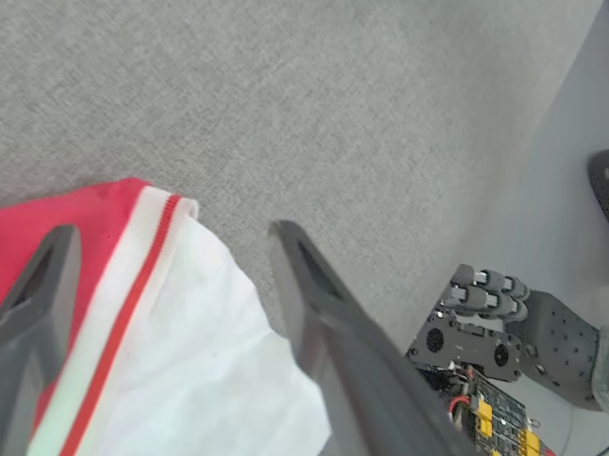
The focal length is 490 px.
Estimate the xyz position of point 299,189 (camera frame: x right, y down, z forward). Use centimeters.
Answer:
(-0.2, -1.6, 21.2)

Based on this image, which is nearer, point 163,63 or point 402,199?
point 163,63

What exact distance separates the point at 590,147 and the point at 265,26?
0.74 meters

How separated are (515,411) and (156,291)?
58.0cm

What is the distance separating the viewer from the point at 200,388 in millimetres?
165

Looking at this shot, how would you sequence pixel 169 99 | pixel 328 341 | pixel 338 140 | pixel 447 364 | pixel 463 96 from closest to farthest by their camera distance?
pixel 328 341 < pixel 169 99 < pixel 338 140 < pixel 463 96 < pixel 447 364

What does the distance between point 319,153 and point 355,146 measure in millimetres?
22

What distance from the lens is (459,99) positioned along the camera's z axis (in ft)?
0.94

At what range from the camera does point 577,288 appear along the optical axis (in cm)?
78.2

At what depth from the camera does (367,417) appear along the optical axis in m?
0.07

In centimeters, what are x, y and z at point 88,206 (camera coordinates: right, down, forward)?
(-5.9, -0.5, 12.7)

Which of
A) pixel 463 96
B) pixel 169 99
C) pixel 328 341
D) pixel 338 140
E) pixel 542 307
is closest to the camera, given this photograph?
pixel 328 341

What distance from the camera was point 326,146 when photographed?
8.70 inches

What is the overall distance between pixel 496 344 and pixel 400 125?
39.6cm

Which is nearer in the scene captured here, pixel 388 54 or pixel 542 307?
pixel 388 54

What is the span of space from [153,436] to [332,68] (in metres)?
0.16

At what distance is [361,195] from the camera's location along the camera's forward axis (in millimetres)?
238

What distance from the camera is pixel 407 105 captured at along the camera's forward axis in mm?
257

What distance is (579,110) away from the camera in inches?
31.40

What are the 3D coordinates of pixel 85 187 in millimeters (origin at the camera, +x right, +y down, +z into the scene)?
(-66, -11, 138)

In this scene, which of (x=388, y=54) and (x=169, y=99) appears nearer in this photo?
(x=169, y=99)

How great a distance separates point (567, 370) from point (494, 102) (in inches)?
21.94

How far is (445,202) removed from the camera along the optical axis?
0.28 meters
